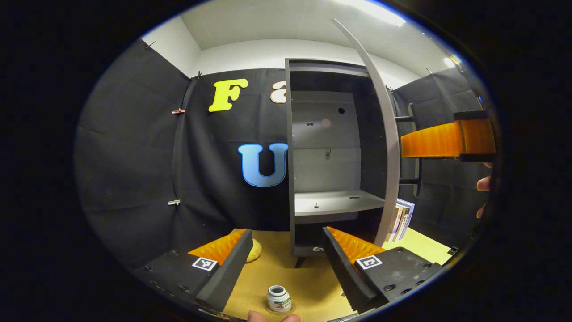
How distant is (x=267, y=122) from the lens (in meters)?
0.860

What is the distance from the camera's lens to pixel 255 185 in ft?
2.759

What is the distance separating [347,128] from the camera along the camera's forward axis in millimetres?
681

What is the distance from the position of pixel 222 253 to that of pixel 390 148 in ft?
1.526

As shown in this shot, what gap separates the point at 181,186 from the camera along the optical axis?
2.560 feet

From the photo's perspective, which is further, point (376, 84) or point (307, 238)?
point (307, 238)

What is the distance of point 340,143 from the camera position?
2.246 ft

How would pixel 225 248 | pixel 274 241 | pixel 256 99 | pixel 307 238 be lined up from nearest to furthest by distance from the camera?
pixel 225 248
pixel 307 238
pixel 274 241
pixel 256 99

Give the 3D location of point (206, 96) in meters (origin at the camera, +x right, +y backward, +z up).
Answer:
(-0.589, -0.844, 0.564)

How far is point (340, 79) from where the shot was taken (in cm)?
48.4

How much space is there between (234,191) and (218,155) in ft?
0.914

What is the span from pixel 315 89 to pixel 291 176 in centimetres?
56.0

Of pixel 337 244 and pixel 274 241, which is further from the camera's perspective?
pixel 274 241

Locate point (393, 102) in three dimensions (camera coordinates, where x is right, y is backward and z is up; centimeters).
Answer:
(97.8, -89.5, 61.8)

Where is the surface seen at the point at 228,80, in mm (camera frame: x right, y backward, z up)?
(-434, -862, 712)

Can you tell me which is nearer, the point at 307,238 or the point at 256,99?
the point at 307,238

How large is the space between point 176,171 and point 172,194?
7.35 inches

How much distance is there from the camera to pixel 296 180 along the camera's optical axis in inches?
27.57

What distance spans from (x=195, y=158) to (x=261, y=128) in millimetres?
501

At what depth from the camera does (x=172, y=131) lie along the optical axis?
0.745m

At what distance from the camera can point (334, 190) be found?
2.268ft

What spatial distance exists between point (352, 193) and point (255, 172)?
55.4 centimetres

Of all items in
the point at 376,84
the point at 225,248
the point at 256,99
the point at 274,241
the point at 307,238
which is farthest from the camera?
the point at 256,99
